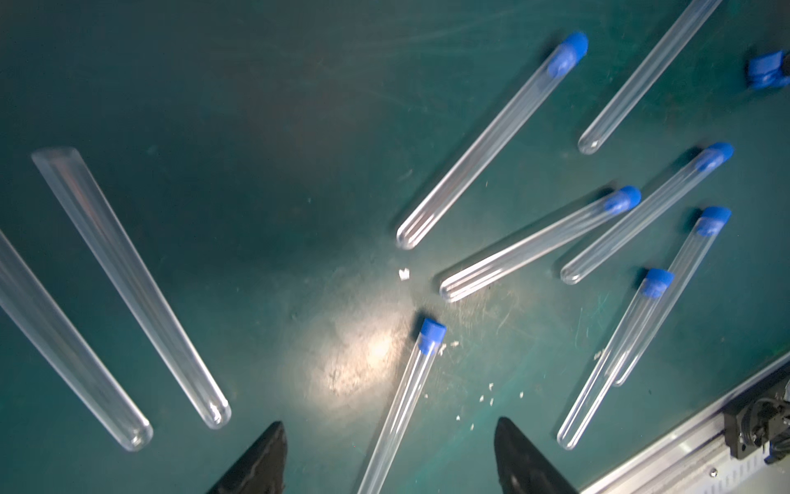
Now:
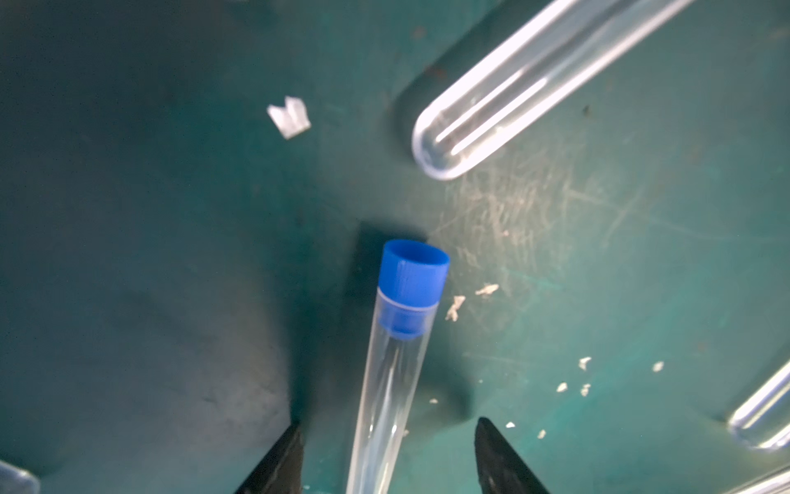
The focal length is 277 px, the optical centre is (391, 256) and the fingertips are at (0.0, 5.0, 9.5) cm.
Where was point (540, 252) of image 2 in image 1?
[474, 332]
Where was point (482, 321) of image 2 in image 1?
[451, 357]
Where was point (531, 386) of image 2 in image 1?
[468, 397]
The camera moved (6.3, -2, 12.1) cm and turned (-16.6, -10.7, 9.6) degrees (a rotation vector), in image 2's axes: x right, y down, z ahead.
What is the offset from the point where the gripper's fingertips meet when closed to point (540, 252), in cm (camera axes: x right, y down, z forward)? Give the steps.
Match in image 1: (474, 332)
Lens distortion: small, but non-square pixels can throw off triangulation
Depth by eye ≈ 7.7 cm
Right of the camera = (x - centre x) · depth / focal length = (540 - 391) · 7.7 / 277 = 4.1 cm
Down from the camera = (y - centre y) · depth / focal length = (252 - 256) · 7.7 / 277 = -0.1 cm
From the fingertips = (right, down, depth) - fingertips = (4.1, -0.1, 7.7) - (0.0, 5.0, 9.5) = (4.1, -5.1, -1.8) cm
Between the fingers? no
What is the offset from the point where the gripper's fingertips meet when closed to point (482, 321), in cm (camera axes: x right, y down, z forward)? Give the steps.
Match in image 1: (451, 357)
Lens distortion: small, but non-square pixels can throw off triangulation
Depth by eye ≈ 8.6 cm
Right of the camera = (x - centre x) · depth / focal length = (482 - 391) · 8.6 / 277 = 2.8 cm
Down from the camera = (y - centre y) · depth / focal length = (321 - 256) · 8.6 / 277 = 2.0 cm
From the fingertips = (right, down, depth) - fingertips = (2.8, 2.0, 8.6) - (0.0, 5.0, 9.5) = (2.8, -3.0, -0.9) cm
Between the fingers? no
